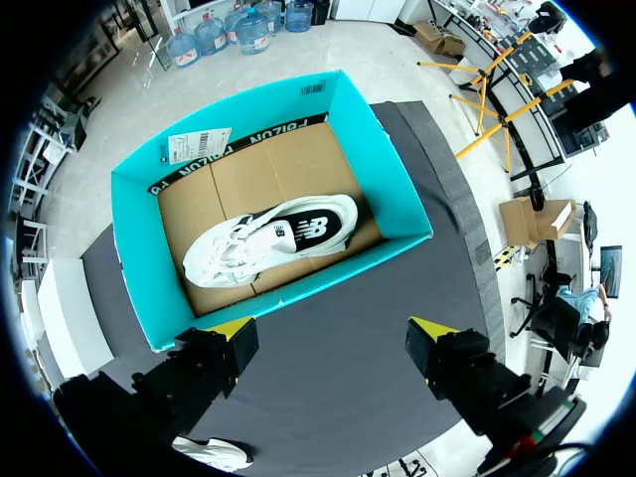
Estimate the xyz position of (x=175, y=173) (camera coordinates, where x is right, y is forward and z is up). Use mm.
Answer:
(-298, 295, 135)

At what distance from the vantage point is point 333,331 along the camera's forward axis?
36.6 centimetres

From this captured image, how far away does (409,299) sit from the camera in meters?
0.395

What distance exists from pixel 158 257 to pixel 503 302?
221.3 cm

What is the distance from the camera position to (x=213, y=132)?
0.846ft

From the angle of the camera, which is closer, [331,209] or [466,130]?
[331,209]

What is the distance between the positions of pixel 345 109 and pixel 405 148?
19.2 centimetres

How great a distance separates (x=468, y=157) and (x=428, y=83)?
32.98 inches

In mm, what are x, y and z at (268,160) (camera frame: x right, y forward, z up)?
(-122, 360, 160)

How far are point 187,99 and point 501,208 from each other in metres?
2.795

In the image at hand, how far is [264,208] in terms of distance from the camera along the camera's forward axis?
14.02 inches

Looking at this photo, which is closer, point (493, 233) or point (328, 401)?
point (328, 401)

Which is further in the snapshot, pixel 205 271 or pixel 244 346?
pixel 205 271

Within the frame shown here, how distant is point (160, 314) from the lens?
220 millimetres

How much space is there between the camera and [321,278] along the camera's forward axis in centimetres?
26.6

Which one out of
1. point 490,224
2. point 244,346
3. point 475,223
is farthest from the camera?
point 490,224

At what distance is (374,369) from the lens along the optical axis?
37.4 cm

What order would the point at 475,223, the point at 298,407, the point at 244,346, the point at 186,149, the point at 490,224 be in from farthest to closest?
1. the point at 490,224
2. the point at 475,223
3. the point at 298,407
4. the point at 186,149
5. the point at 244,346

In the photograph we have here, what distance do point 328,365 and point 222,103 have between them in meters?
0.479

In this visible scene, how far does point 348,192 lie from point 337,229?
3.75 inches

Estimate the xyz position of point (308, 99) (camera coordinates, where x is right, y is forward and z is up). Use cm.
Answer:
(-4.1, 28.6, 24.1)

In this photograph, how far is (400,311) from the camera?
1.279ft

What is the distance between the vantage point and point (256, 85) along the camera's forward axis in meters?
1.139
